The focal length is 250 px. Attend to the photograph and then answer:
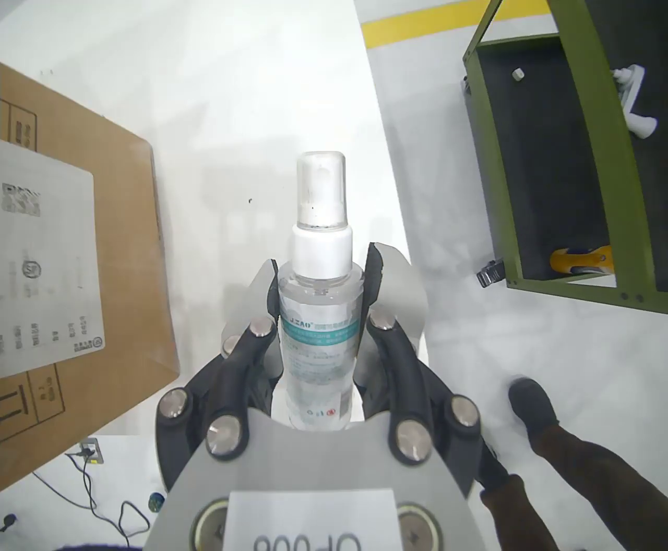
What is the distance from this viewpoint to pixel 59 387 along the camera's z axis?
0.141 m

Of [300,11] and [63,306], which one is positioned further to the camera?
[300,11]

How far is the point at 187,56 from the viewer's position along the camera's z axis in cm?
23.6

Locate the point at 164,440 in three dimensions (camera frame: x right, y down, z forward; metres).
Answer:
(-0.041, 0.045, 0.061)

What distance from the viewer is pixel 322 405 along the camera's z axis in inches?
4.59

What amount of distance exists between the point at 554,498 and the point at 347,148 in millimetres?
1318

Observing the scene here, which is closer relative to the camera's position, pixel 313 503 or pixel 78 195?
pixel 313 503

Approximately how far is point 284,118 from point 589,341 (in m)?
1.099

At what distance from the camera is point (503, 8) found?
0.732 metres

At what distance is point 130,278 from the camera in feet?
0.675

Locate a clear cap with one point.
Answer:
[321,191]

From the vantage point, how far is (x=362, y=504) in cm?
4.5

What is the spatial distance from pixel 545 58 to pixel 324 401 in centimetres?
103.2

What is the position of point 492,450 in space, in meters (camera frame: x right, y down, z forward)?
(0.568, 0.619, 0.771)

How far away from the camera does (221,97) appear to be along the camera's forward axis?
231 millimetres

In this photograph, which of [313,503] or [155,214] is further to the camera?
[155,214]

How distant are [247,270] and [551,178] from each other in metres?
0.831

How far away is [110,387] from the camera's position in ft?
0.568
